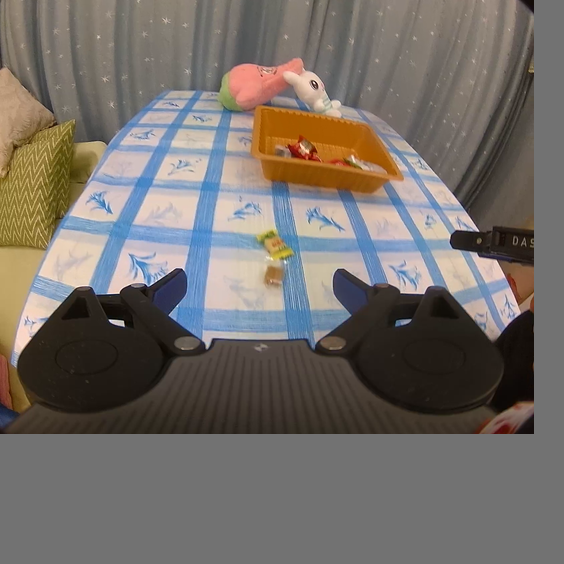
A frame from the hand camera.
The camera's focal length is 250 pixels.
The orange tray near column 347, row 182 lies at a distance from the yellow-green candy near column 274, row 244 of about 19.4 centimeters.
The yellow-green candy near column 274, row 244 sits 31.3 centimeters from the camera.
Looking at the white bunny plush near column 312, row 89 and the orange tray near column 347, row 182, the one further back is the white bunny plush.
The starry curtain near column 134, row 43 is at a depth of 65.9 centimeters.
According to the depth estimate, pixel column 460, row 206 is 45.5 centimeters from the camera.
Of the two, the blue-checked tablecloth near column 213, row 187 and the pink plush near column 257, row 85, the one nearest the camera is the blue-checked tablecloth.
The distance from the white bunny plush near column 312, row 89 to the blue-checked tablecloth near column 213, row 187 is 38.9 centimeters.
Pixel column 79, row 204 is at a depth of 32.2 centimeters.
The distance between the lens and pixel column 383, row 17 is 63.1 centimeters.
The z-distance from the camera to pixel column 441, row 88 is 82.9 centimeters.
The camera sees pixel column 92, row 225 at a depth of 30.0 centimeters.
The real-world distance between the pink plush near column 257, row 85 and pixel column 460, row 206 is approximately 59.2 centimeters.
